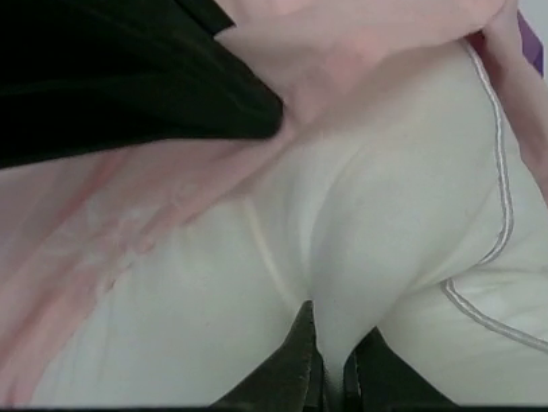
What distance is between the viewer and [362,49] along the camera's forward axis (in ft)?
0.463

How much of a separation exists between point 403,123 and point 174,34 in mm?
72

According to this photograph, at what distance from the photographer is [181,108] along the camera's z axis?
0.125 m

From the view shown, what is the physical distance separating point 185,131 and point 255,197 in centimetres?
3.7

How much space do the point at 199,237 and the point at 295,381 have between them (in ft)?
0.279

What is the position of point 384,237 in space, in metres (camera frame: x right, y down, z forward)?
(0.028, 0.008, 0.134)

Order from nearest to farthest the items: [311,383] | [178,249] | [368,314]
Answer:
[311,383] < [368,314] < [178,249]

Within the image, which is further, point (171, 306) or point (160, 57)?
point (171, 306)

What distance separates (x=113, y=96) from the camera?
0.118 m

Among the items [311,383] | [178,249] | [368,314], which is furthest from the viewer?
[178,249]

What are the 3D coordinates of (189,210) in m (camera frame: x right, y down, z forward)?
(-0.026, 0.002, 0.168)

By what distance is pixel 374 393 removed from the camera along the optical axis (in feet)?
0.268

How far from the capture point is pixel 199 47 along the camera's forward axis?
0.369 feet

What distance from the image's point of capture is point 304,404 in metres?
0.079

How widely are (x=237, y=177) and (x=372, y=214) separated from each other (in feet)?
0.144

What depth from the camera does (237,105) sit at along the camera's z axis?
12.7 cm

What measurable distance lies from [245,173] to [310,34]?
4.4cm

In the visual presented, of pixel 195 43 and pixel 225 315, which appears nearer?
pixel 195 43

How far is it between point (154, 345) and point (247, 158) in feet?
0.211

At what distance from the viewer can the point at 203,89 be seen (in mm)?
121

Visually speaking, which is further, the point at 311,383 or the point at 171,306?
the point at 171,306

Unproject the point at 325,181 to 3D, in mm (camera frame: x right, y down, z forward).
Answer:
(14, -7, 146)

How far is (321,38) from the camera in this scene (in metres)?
0.139
